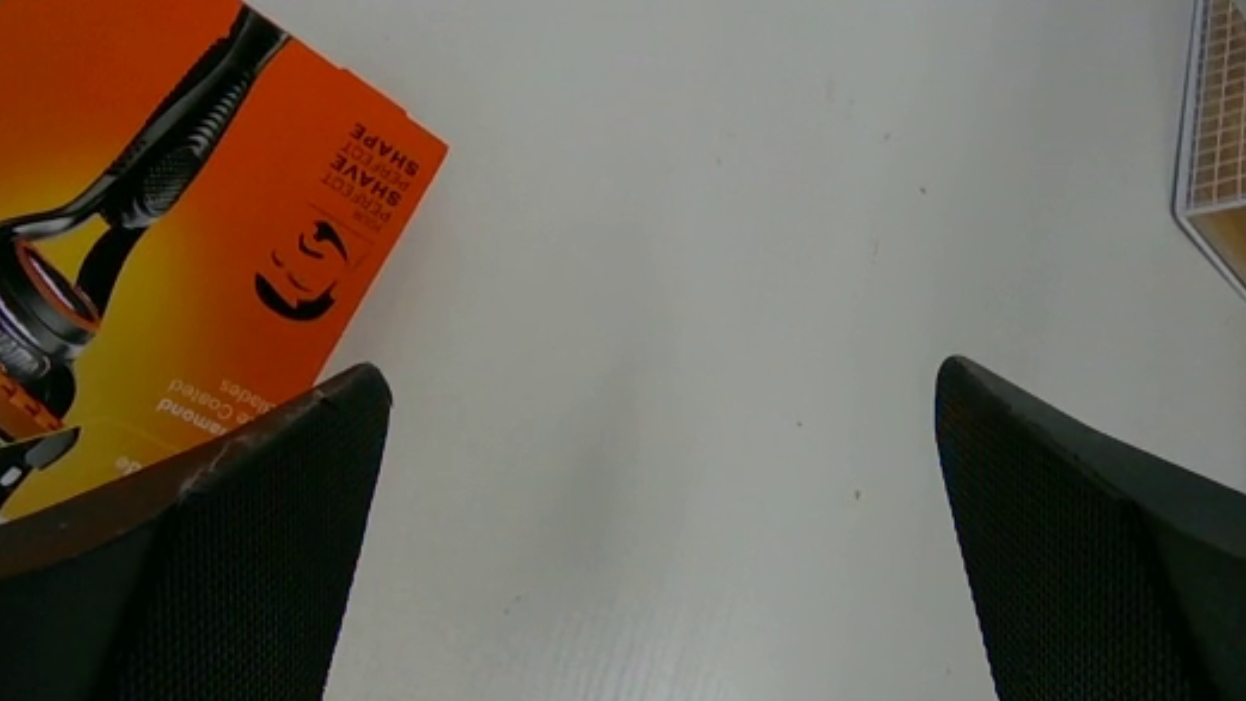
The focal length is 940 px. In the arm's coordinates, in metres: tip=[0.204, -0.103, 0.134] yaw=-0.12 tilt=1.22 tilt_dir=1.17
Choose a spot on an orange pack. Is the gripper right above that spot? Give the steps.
Orange pack: pixel (151, 202)
Going straight down, the gripper lands at: (362, 431)
Gap right in the image: about -0.060 m
Gap up in the image: about 0.046 m
Image right, in the arm's axes = (cos(yaw), sin(yaw)) = (cos(-0.12), sin(-0.12)) = (0.993, -0.120)
Image up, in the arm's axes = (-sin(yaw), cos(yaw)) = (0.120, 0.993)
Move = gap right * image right + gap up * image up = -0.060 * (0.993, -0.120) + 0.046 * (0.120, 0.993) = (-0.054, 0.053) m
Goal = tip + move = (0.204, -0.103) + (-0.054, 0.053) = (0.150, -0.050) m
Distance to move = sqrt((-0.054)^2 + 0.053^2) = 0.076 m
Lined up (within 0.02 m)? 0.076 >= 0.02, so no
